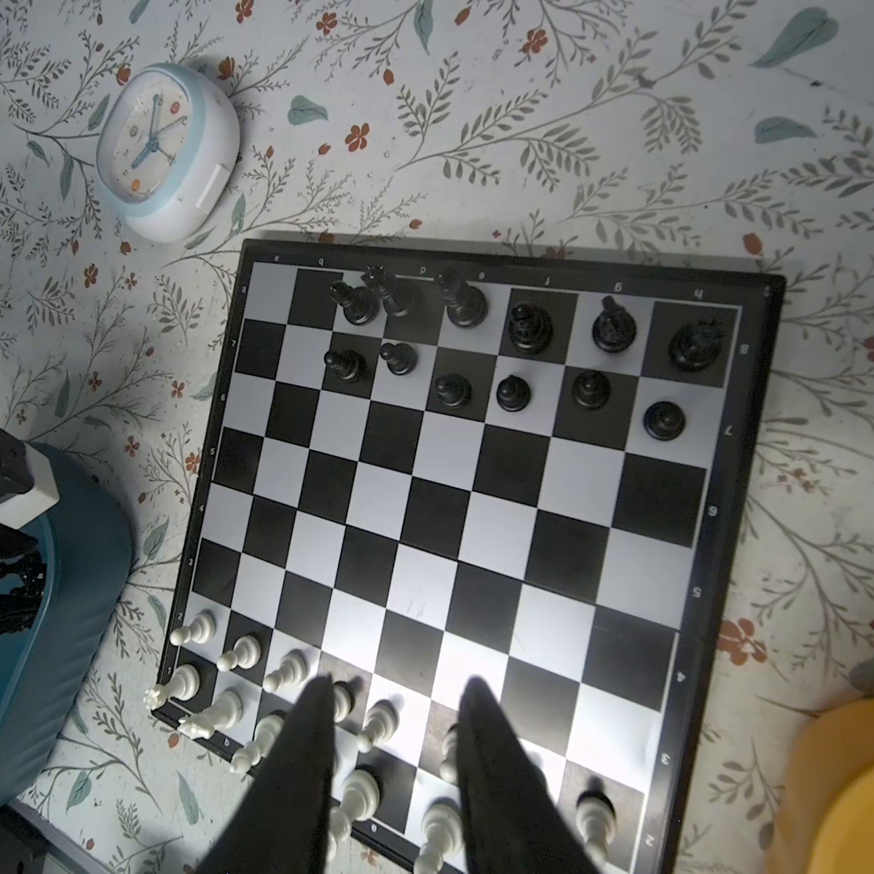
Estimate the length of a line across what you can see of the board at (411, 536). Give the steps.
Real size ≈ 27.9 cm
Edge pixels: (194, 495), (723, 597)
Size in pixels = sqrt((723 - 194)^2 + (597 - 495)^2) = 539 px
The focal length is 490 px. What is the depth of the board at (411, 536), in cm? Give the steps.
Depth = focal length * real size / size in pixels = 490 * 27.9 / 539 = 25.4 cm
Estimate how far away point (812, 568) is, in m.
0.200
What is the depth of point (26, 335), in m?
0.406
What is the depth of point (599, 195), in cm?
24.3
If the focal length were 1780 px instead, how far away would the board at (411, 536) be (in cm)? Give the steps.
Depth = focal length * real size / size in pixels = 1780 * 27.9 / 539 = 92.1 cm
